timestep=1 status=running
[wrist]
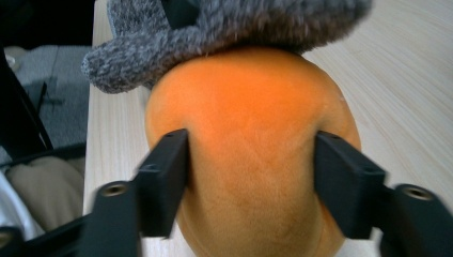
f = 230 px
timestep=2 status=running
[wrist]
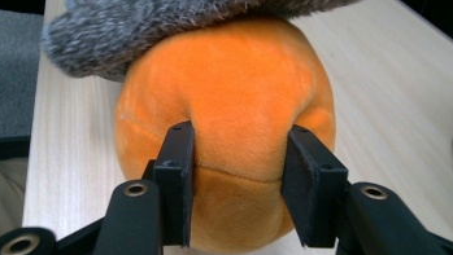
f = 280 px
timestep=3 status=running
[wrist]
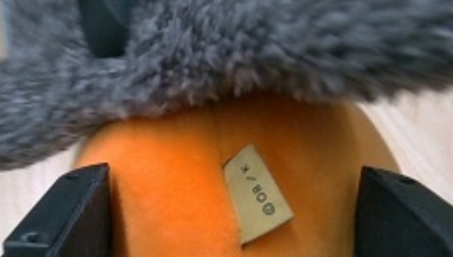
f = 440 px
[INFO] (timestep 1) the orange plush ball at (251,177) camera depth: 7.8 cm.
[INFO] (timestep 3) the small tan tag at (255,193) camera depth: 8.5 cm.
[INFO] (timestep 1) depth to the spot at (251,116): 8.3 cm.
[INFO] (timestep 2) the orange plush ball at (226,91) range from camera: 9.0 cm.
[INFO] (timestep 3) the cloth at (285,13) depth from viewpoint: 8.8 cm.
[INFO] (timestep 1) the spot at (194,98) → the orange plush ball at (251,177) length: 3.6 cm.
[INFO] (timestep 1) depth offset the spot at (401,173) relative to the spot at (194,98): 10.5 cm.
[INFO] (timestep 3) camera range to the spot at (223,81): 9.5 cm.
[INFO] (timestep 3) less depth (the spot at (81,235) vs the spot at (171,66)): The spot at (81,235).
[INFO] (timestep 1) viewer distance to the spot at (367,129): 22.2 cm.
